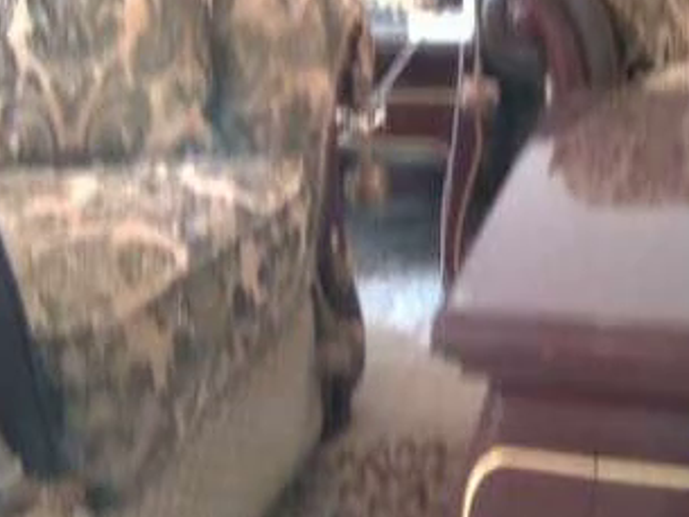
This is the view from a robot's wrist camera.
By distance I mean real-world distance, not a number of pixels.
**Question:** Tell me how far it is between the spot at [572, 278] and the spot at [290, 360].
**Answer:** Roughly 73.7 cm

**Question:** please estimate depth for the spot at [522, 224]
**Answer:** Roughly 63.9 cm

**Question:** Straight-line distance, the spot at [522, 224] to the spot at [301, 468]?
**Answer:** Roughly 80.8 cm

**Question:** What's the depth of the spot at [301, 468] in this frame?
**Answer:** Roughly 134.7 cm

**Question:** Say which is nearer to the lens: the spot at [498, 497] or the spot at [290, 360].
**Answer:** The spot at [498, 497]

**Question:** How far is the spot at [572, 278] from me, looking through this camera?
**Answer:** Roughly 52.9 cm

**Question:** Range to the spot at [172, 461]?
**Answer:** Roughly 90.6 cm

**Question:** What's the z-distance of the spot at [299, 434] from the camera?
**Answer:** Roughly 126.7 cm

